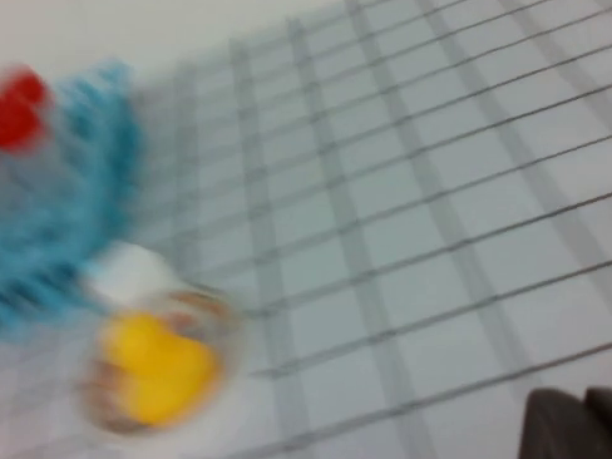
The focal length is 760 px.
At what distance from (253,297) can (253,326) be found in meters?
0.02

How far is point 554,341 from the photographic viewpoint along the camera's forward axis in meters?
0.28

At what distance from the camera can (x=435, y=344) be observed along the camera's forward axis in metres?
0.30

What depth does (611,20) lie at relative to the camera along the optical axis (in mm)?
424

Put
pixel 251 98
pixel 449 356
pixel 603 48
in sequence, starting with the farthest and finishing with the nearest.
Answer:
pixel 251 98
pixel 603 48
pixel 449 356

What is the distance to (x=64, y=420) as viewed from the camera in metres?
0.34

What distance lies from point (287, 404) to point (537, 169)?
0.515 ft

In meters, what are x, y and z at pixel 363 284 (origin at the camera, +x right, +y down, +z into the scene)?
(0.025, 0.024, 0.335)

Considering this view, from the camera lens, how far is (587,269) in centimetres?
30.3

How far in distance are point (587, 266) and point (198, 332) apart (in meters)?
0.17

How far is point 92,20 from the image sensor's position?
0.53 metres

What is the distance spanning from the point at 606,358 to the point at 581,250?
0.176 ft

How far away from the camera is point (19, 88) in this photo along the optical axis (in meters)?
0.36

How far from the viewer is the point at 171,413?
0.994 feet

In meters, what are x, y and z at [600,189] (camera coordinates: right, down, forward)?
(0.125, -0.017, 0.332)

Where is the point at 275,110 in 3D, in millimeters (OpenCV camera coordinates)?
(-19, -73, 462)

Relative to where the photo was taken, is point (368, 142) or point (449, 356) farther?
point (368, 142)

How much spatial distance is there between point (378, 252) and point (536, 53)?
0.524ft

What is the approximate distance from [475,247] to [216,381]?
0.12 m

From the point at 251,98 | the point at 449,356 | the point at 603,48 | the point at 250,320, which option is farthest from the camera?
the point at 251,98

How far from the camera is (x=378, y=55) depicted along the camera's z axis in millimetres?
471

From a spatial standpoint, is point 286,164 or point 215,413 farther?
point 286,164
